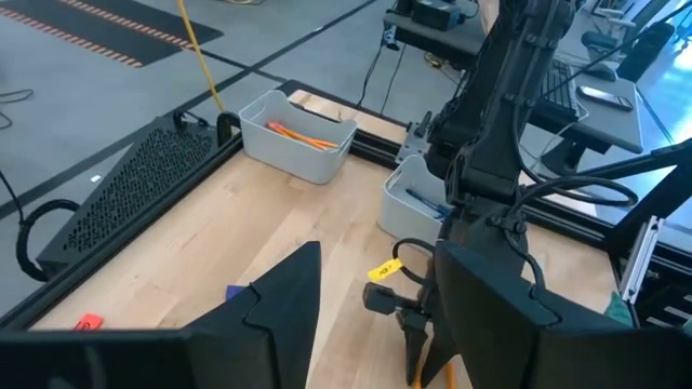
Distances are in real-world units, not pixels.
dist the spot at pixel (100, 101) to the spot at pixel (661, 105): 4.74 metres
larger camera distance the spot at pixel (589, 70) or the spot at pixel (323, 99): the spot at pixel (589, 70)
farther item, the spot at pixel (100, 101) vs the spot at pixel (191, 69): the spot at pixel (191, 69)
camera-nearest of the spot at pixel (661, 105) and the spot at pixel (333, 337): the spot at pixel (333, 337)
